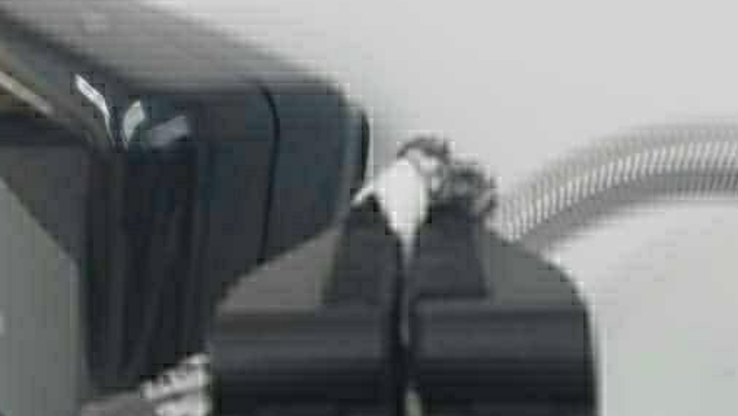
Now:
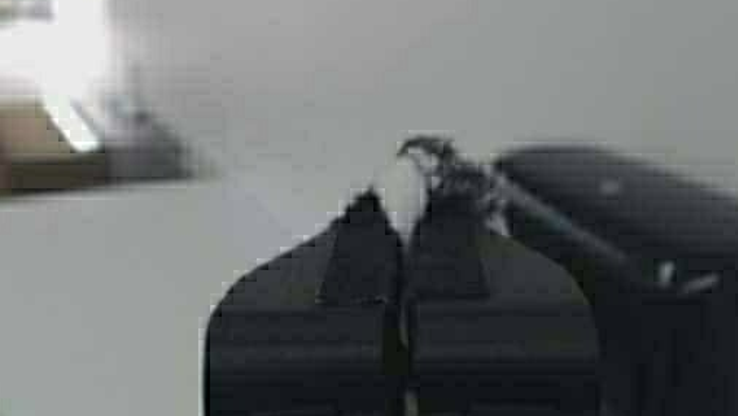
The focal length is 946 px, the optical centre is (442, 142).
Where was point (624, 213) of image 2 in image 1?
[96, 49]
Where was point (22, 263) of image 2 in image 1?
out of view
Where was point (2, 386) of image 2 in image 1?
out of view
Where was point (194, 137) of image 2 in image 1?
out of view
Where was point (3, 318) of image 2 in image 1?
out of view
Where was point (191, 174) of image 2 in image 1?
out of view
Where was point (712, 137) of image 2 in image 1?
out of view
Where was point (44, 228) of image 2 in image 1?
out of view
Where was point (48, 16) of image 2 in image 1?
out of view
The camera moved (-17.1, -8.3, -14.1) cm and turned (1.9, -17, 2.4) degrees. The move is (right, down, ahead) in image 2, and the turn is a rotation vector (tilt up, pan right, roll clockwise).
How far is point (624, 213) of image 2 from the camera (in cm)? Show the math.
In image 1: (96, 49)
Lens distortion: small
Without the rotation = (96, 49) rotated by (-1.9, 17, -2.4) degrees = (389, 93)
Disparity in x = 389 - 624 = -235 px
Pixels from centre = 389 - 442 = -53 px
Depth = (focal length * move right - pixels from centre * move ahead) / disparity = (946 * (-17.1) - (-53) * (-14.1)) / (-235) = (-16176.6 - 747.3) / (-235) = -16923.9 / (-235) = 72.0 cm
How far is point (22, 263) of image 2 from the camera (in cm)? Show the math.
In image 1: out of view, so can't triangulate
Depth ~ 160.7 cm
